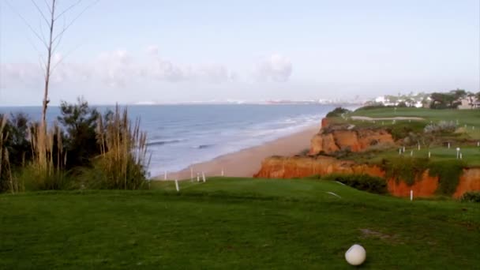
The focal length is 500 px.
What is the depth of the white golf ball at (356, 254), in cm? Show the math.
Opposite edges: (344, 254), (366, 254)
True size ≈ 23.2 cm
Size in the image = 366 − 344 = 22 px
Depth = focal length × true size / size in the image = 500 × 23.2 / 22 = 527.3 cm
